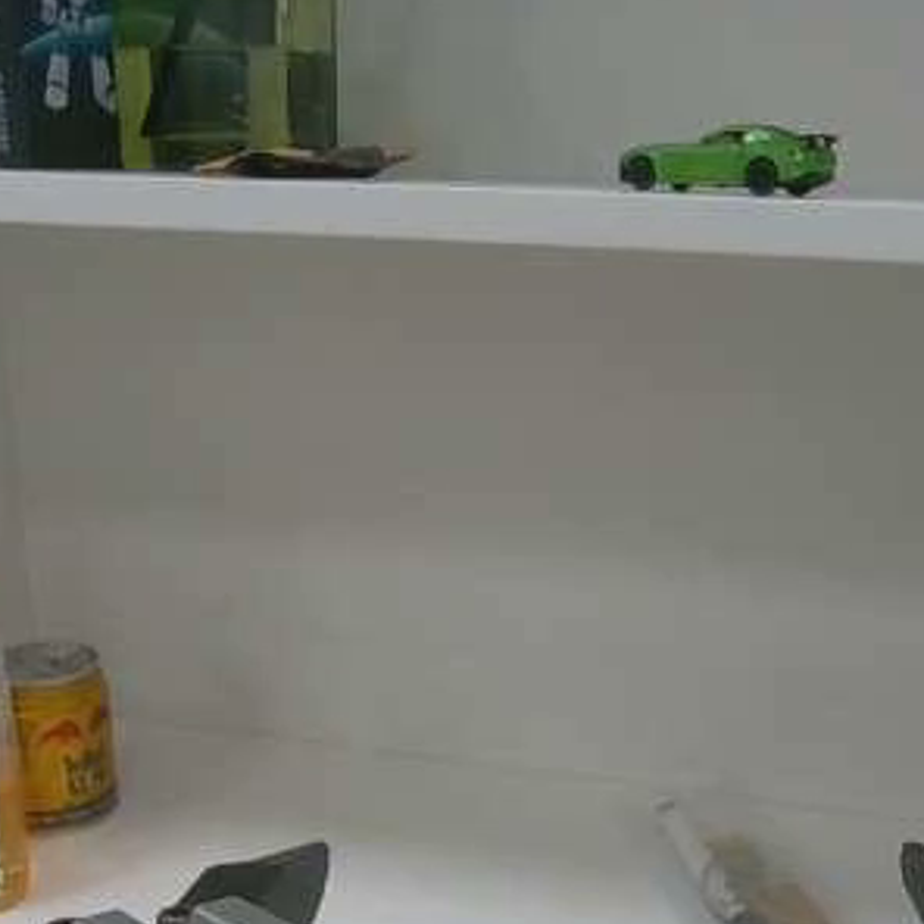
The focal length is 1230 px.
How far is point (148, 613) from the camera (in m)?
0.78
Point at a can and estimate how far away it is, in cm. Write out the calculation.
Location: (54, 675)
Opposite edges: (52, 642), (76, 818)
Span in pixels = √((76 - 52)² + (818 - 642)²) = 178 px
Real span ≈ 9.7 cm
Distance from the camera = focal length · real span / span in pixels = 1230 · 9.7 / 178 = 67.0 cm
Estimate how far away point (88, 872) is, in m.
0.64
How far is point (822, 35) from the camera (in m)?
0.59
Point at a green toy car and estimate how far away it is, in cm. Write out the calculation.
Location: (760, 160)
Opposite edges: (622, 160), (835, 160)
Span in pixels = 835 - 622 = 213 px
Real span ≈ 7.9 cm
Distance from the camera = focal length · real span / span in pixels = 1230 · 7.9 / 213 = 45.6 cm
